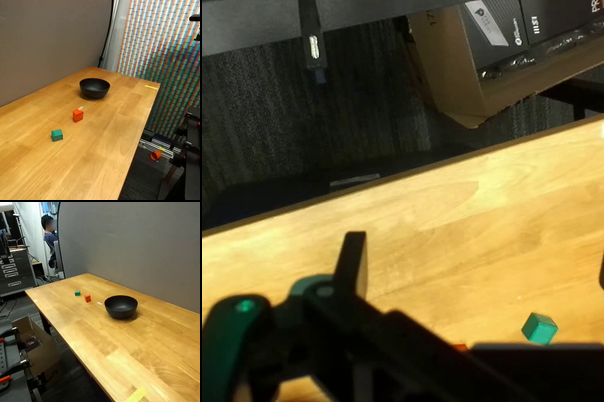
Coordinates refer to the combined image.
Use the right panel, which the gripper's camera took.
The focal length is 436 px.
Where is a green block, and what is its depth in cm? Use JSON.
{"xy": [540, 328], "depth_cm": 61.5}
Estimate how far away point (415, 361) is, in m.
0.083
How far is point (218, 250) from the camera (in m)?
0.486
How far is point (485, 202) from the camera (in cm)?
53.0
